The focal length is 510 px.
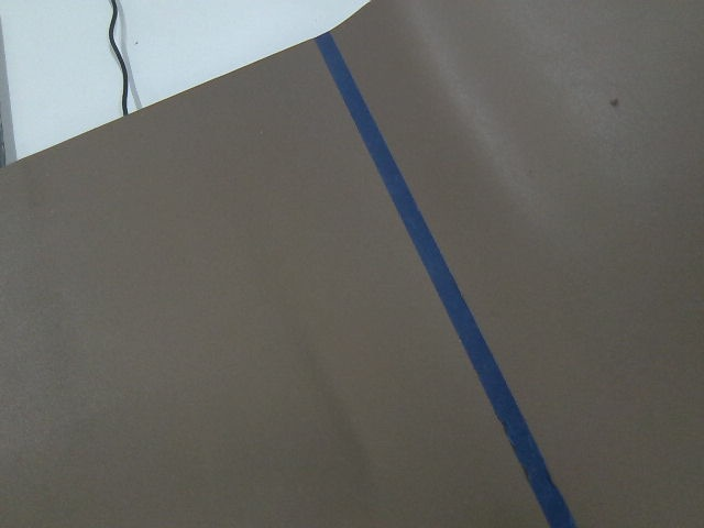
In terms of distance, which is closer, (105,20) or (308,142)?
(308,142)

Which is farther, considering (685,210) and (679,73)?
(679,73)

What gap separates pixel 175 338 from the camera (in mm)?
264

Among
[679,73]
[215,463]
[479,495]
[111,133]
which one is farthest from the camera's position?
[111,133]

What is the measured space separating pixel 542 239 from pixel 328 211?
0.110m

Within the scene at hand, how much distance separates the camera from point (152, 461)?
0.246 metres

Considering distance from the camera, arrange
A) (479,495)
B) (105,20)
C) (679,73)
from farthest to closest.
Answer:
(105,20), (679,73), (479,495)

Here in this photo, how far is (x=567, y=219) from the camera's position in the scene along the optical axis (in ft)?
0.833

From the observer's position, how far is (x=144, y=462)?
246 millimetres

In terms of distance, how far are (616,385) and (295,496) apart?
0.152 meters

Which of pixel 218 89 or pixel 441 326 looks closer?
pixel 441 326

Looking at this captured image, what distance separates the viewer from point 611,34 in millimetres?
285

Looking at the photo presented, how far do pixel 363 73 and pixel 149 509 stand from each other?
255 millimetres

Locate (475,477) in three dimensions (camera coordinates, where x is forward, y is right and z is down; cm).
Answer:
(22.3, 5.4, 9.2)

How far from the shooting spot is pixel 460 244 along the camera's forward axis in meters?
0.257

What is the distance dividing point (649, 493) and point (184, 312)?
23.0 cm

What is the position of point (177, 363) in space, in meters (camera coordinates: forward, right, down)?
(0.259, -0.089, 0.049)

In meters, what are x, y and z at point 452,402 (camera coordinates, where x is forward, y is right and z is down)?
(0.234, 0.046, 0.062)

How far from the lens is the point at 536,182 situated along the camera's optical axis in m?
0.262

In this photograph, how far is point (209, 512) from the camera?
0.235m

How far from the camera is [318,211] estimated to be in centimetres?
27.4

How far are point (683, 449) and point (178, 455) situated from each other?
0.226 metres

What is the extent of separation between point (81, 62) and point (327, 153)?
29.8 centimetres
